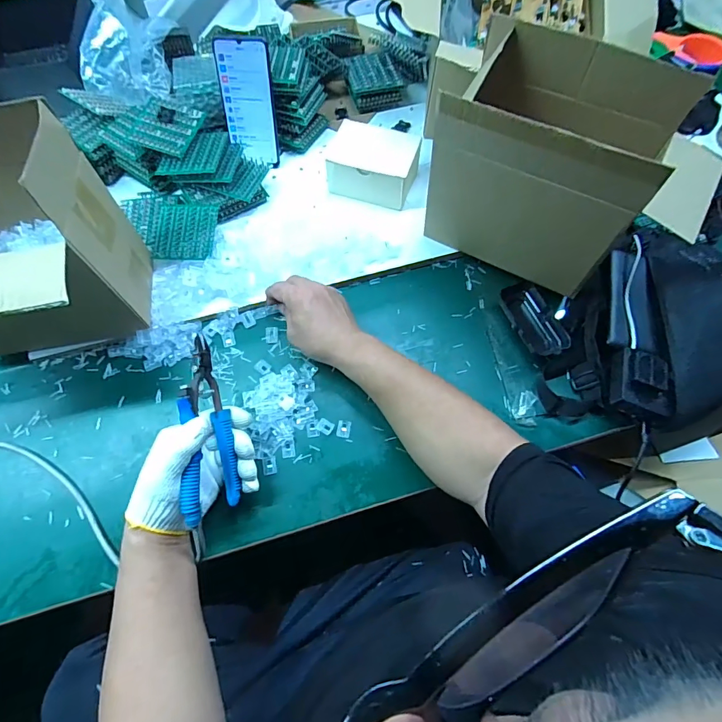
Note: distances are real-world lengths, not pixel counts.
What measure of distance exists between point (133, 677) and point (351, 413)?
321 mm

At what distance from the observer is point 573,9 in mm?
565

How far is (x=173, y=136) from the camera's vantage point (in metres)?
0.58

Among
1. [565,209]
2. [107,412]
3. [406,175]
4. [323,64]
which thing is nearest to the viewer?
[565,209]

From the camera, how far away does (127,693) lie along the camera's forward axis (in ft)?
1.14

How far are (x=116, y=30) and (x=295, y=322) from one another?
44.5 cm

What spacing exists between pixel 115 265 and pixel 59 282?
4.18 inches

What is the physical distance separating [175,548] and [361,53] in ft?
2.61

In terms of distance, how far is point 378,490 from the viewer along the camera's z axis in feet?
1.64

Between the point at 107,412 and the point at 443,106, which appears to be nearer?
the point at 443,106

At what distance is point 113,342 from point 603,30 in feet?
2.49

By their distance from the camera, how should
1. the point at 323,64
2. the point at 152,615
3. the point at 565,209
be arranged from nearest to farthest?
the point at 152,615 → the point at 565,209 → the point at 323,64

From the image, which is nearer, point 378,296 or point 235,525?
point 235,525

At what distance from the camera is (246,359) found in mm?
553

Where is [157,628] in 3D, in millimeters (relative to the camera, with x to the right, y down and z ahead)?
(-185, 243, 380)

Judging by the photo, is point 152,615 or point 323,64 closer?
point 152,615

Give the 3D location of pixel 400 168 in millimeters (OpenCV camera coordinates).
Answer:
(55, -270, 588)

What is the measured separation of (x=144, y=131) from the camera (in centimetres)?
58.7

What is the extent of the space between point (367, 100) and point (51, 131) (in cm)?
48.8

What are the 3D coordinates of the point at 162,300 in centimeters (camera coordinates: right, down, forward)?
(-26.8, -8.2, 56.1)

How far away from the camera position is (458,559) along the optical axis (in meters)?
0.58

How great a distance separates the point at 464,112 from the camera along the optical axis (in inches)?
16.25

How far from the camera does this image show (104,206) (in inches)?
18.86
